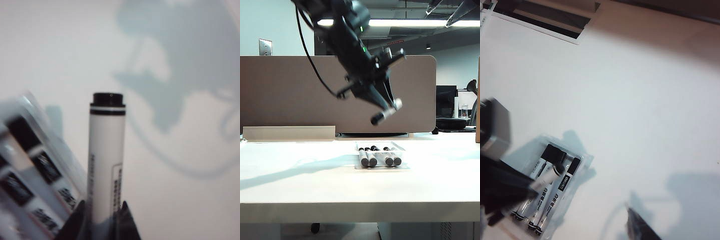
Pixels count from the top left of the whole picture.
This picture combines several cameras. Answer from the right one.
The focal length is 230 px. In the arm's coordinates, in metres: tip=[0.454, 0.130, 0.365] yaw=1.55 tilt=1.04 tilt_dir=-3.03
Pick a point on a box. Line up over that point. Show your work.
Box: pixel (583, 167)
Going straight down, the gripper lands at: (615, 230)
Offset right in the picture ~ -0.053 m
Offset up in the picture ~ 0.104 m
Picture right, in the arm's axes = (cos(yaw), sin(yaw)) = (cos(1.55), sin(1.55)) = (0.021, 1.000)
Picture up, in the arm's axes = (-sin(yaw), cos(yaw)) = (-1.000, 0.021)
Move = offset right * picture right + offset up * picture up = -0.053 * (0.021, 1.000) + 0.104 * (-1.000, 0.021) = (-0.105, -0.051) m
Goal = tip + move = (0.454, 0.130) + (-0.105, -0.051) = (0.349, 0.079) m
Length of the move = sqrt((-0.105)**2 + (-0.051)**2) = 0.117 m
Already lined up (within 0.02 m)? 0.117 >= 0.02, so no
